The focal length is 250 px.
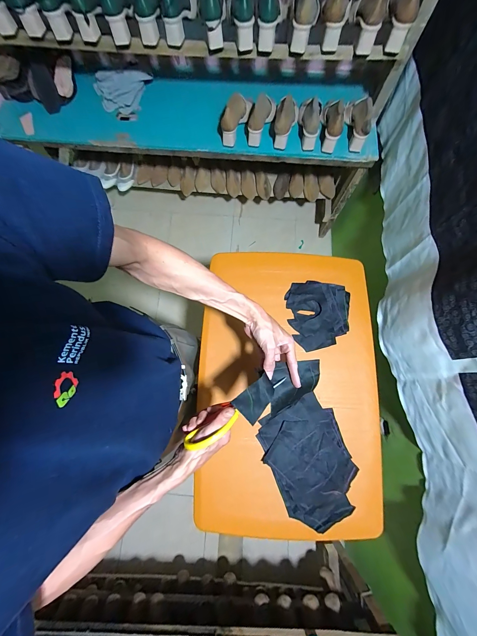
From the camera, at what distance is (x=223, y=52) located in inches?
31.56

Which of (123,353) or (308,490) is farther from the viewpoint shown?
(308,490)

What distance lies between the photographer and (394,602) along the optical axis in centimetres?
76.4

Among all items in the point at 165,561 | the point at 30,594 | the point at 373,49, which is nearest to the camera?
the point at 30,594

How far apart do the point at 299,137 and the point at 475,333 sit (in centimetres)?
96.4

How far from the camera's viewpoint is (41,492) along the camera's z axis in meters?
0.191

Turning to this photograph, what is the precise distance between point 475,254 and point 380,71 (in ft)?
3.557

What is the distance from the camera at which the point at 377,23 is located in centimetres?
73.6

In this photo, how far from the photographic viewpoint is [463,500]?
0.583m

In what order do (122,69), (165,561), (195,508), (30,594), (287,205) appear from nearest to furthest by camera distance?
(30,594) < (195,508) < (122,69) < (165,561) < (287,205)

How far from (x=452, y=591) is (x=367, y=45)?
1469 millimetres

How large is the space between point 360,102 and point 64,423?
1339 millimetres

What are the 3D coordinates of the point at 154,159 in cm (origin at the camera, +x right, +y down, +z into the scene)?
(-46.2, -87.4, 137.1)

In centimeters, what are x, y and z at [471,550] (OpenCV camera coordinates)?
(50.2, 50.1, 53.5)

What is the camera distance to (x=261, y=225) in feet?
5.503

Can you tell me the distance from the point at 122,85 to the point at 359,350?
1390 mm

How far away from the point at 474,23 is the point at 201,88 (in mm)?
945

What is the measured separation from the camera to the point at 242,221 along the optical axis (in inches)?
66.16

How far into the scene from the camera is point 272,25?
72.3cm

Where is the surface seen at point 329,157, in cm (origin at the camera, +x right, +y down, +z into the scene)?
(37.0, -65.2, 100.8)

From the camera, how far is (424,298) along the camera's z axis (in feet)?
2.058

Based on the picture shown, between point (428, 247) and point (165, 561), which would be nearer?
point (428, 247)

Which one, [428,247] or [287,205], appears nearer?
[428,247]
